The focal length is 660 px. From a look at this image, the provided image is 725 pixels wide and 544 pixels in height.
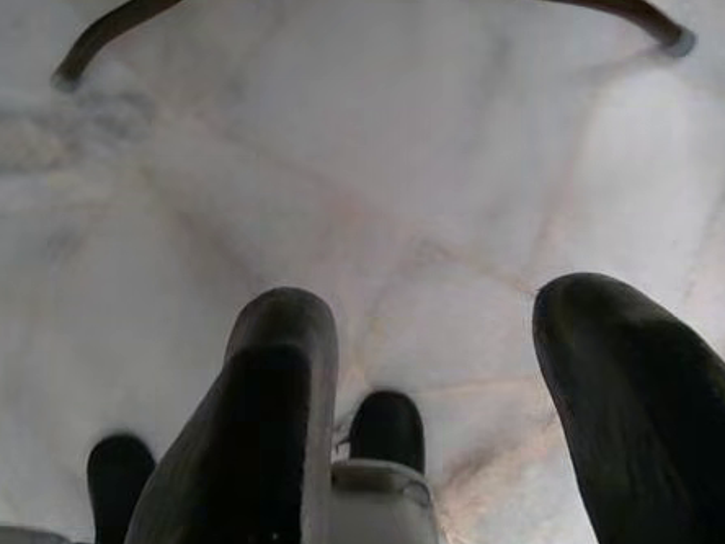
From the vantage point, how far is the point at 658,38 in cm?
62.4

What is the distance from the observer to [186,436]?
0.237 ft

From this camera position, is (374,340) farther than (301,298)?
Yes

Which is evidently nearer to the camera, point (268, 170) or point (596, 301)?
point (596, 301)

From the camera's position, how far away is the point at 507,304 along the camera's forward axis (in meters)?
0.643

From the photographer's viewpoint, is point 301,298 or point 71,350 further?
point 71,350

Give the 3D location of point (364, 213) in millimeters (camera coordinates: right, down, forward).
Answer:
(2, -59, 664)

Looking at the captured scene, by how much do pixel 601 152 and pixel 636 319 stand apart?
61.6 cm

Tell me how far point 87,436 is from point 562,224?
523 mm

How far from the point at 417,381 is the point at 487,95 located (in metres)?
0.295

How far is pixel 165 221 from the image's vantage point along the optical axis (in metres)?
0.682

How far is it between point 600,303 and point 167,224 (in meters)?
0.639

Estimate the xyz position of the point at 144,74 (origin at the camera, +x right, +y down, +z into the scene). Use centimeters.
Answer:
(-23.3, -21.0, 70.1)

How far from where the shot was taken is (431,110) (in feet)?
2.194

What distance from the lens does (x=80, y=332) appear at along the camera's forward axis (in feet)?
2.222

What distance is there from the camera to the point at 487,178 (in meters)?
0.657

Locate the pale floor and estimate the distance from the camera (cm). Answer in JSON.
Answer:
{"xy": [495, 144], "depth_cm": 66.0}

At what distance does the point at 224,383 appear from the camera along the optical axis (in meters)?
0.077
